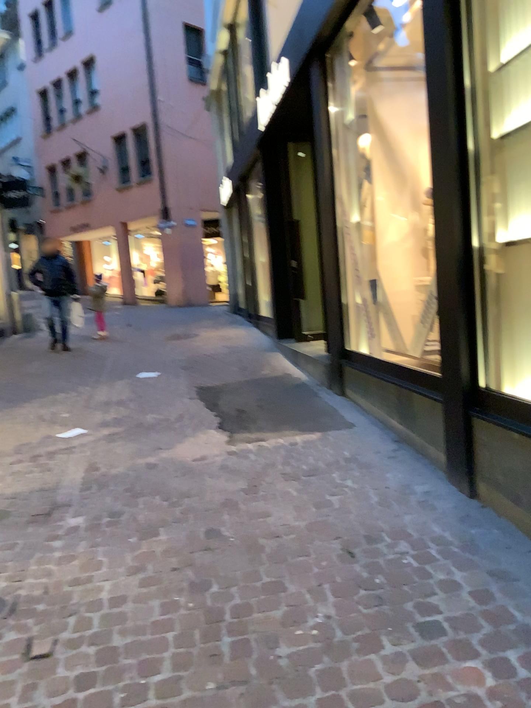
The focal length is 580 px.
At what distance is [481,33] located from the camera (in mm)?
2795

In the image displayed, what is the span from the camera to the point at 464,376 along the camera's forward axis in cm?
280

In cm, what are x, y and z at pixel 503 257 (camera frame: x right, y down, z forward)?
(113, -42, 276)

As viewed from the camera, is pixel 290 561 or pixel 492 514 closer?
pixel 290 561

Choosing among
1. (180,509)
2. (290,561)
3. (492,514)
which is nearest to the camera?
(290,561)

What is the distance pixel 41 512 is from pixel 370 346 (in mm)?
2644

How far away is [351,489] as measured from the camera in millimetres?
3160

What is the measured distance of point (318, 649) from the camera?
6.22 feet

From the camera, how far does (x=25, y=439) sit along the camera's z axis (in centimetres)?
477

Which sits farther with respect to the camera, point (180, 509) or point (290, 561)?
point (180, 509)

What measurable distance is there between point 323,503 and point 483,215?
164 centimetres

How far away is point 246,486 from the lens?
333 centimetres

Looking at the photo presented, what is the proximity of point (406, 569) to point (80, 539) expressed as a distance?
1567 millimetres

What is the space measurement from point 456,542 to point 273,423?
2103mm

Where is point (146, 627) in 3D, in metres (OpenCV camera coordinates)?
(-0.42, 1.01, 2.10)

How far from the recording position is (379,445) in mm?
3871

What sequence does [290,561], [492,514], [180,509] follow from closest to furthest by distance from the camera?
[290,561] < [492,514] < [180,509]

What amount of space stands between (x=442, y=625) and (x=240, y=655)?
2.22 ft

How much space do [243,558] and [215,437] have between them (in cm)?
181

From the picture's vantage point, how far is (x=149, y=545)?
2742 millimetres

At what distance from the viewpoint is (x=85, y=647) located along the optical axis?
202 cm

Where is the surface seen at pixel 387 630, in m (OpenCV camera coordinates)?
(0.41, 0.95, 1.95)
